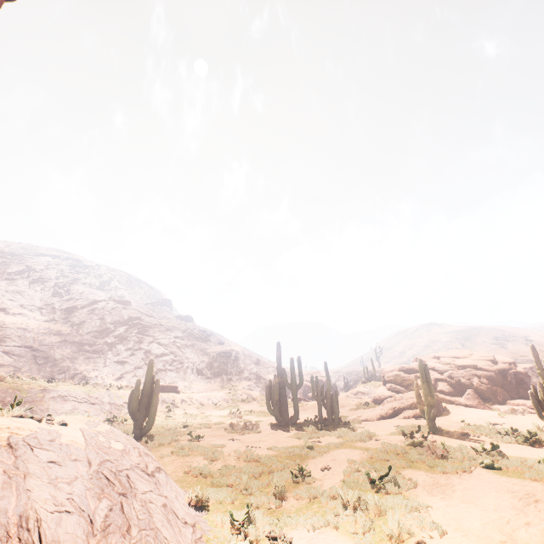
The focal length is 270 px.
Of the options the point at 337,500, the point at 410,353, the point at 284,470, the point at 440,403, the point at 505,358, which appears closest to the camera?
the point at 337,500

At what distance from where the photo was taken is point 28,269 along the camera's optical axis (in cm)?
6500

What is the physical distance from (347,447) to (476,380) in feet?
58.9

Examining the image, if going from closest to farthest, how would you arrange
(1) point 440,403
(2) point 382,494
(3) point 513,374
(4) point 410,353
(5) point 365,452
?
1. (2) point 382,494
2. (5) point 365,452
3. (1) point 440,403
4. (3) point 513,374
5. (4) point 410,353

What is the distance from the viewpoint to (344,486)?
737 centimetres

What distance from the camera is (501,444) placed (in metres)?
11.0

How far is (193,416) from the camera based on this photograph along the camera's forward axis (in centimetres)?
2380

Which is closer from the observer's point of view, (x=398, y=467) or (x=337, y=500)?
(x=337, y=500)

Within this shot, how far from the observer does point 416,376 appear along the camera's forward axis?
25.8m

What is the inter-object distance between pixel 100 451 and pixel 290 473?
657cm

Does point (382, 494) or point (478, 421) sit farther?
point (478, 421)

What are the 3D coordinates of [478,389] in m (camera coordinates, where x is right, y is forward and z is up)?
(16.68, 21.92, -9.49)

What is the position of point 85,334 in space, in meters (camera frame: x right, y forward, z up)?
(-32.37, 47.19, -10.84)

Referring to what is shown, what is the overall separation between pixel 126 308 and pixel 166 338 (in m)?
13.5

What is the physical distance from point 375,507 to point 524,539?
2492 mm

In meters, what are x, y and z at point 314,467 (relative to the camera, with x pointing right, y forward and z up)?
(1.49, 9.41, -6.75)

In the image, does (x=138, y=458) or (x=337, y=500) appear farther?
(x=337, y=500)

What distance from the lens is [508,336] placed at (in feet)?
230

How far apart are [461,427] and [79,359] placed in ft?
153

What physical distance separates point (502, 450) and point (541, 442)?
194 cm

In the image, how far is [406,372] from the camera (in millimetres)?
26672

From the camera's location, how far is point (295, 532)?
5.38 meters

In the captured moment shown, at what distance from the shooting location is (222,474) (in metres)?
8.72
